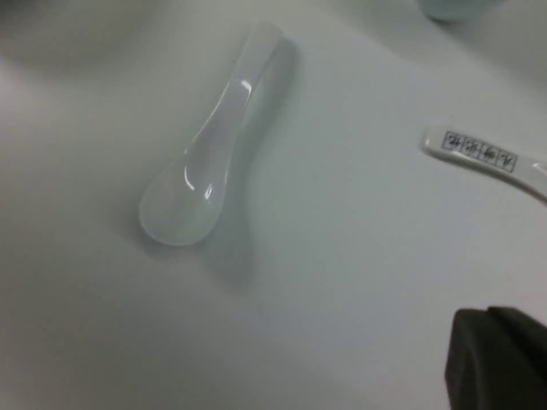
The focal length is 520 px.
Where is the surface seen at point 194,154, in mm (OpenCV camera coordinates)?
(-45, -29, 302)

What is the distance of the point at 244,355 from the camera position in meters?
0.28

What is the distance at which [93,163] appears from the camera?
303 mm

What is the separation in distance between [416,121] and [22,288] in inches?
9.52

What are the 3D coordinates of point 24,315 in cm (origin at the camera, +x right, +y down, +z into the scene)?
(-13.5, 6.0, 28.8)

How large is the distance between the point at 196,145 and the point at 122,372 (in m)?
0.13

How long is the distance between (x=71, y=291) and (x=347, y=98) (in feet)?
0.63

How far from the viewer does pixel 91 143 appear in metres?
0.30

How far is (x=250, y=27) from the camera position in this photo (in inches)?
12.50

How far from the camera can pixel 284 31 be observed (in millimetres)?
317

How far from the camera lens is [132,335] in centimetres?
28.4

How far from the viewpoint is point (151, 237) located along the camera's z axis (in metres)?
0.29

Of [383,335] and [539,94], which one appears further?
[539,94]

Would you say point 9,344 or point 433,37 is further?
point 433,37

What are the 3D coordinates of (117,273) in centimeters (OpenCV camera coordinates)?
(-8.6, 3.8, 29.1)

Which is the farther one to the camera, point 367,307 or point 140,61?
point 140,61

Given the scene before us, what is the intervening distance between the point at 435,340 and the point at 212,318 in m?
0.12

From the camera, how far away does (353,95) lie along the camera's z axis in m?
0.31

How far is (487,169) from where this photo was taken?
29.8 centimetres

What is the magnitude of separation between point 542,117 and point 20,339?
0.32m

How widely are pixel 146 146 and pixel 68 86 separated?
5.9 cm
